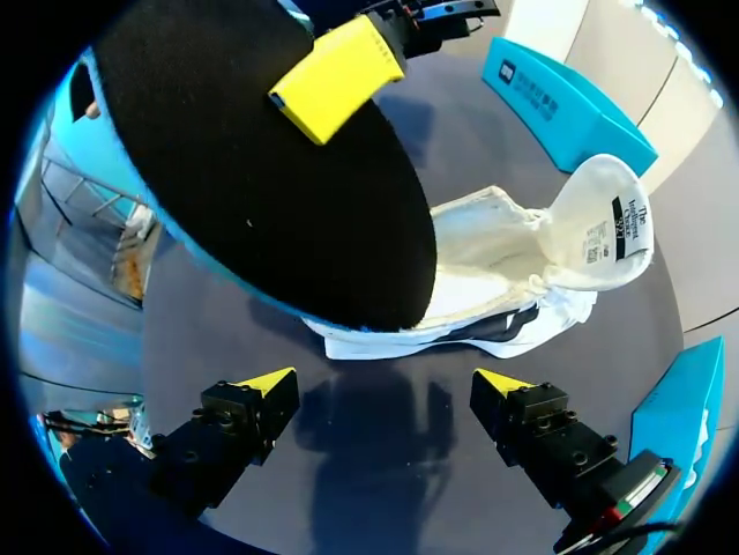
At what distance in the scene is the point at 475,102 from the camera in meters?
0.36

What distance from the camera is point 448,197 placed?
261 millimetres

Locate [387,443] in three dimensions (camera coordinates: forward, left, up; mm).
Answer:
(175, -2, -134)

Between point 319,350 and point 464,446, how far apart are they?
0.516 ft

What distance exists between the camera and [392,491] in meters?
0.16

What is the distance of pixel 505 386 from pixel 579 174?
116 mm

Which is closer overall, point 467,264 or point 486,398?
point 486,398

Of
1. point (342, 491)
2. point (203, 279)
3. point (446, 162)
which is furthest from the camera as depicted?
point (446, 162)

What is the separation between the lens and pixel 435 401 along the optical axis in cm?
18.9

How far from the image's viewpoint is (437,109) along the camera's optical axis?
1.092ft

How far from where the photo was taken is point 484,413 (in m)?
0.09

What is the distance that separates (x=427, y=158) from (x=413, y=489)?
368mm

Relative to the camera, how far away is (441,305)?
0.18 m

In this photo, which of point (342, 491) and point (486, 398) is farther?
point (342, 491)

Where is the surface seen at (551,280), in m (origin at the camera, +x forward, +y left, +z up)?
(0.115, -0.094, 0.002)

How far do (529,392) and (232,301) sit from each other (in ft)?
0.82

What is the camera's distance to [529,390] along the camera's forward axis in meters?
0.07
